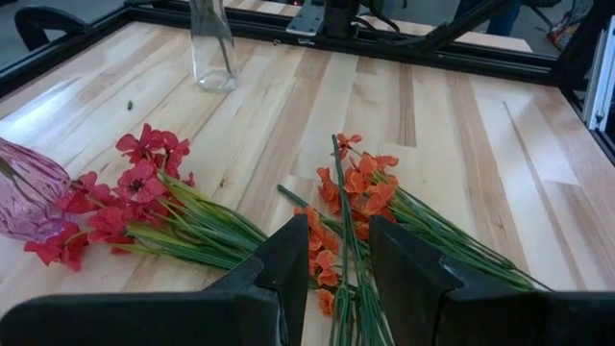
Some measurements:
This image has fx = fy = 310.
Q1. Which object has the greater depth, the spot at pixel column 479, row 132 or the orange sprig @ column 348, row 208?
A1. The spot at pixel column 479, row 132.

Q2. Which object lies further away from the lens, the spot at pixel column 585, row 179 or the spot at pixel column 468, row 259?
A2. The spot at pixel column 585, row 179.

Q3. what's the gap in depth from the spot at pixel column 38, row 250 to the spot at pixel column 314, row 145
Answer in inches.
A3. 5.6 in.

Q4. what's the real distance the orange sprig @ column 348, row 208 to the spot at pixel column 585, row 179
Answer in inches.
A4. 11.3 in.

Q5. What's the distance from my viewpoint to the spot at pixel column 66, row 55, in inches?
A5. 17.4 in.

